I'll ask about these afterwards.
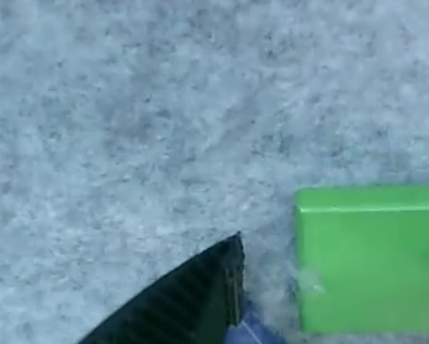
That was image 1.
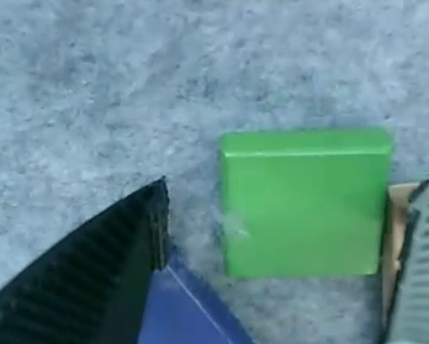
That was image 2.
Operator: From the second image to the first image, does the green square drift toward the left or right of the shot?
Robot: Right.
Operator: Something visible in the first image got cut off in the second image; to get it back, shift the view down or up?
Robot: Up.
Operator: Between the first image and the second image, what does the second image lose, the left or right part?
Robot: Left.
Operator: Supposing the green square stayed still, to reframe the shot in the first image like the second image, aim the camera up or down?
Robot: Down.
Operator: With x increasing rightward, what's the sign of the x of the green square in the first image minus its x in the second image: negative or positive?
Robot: Positive.
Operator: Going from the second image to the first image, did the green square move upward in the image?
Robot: No.
